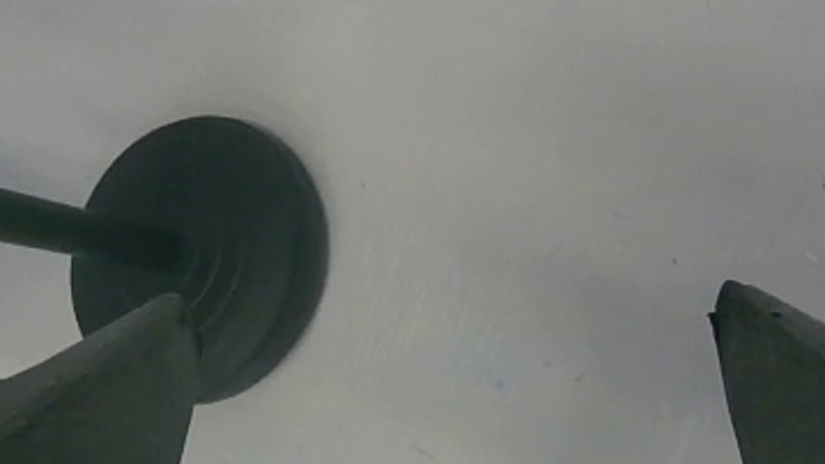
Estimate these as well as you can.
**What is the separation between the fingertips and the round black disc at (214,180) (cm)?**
21.1

